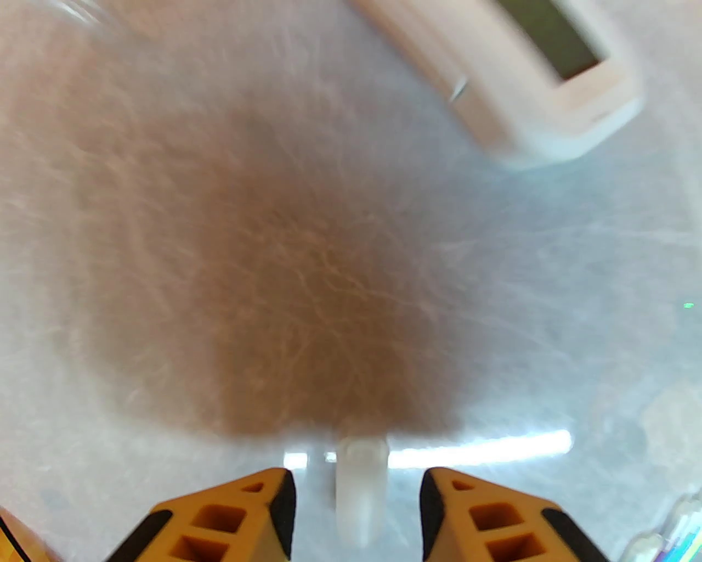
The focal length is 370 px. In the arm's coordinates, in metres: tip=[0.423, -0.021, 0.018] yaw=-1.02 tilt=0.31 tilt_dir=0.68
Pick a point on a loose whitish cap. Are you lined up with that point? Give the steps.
Loose whitish cap: at (359, 490)
Spot straight below the gripper: (330, 445)
Gap right in the picture ≈ 0.009 m
Gap up in the picture ≈ -0.012 m
Picture right, in the arm's axes = (cos(yaw), sin(yaw)) = (cos(-1.02), sin(-1.02)) = (0.523, -0.852)
Picture up, in the arm's axes = (-sin(yaw), cos(yaw)) = (0.852, 0.523)
Move = gap right * picture right + gap up * picture up = 0.009 * (0.523, -0.852) + (-0.012) * (0.852, 0.523) = (-0.006, -0.014) m
Target = tip + move = (0.423, -0.021) + (-0.006, -0.014) = (0.417, -0.035) m
Length of the move = sqrt((-0.006)^2 + (-0.014)^2) = 0.015 m
Lined up (within 0.02 m)? 0.015 < 0.02, so yes
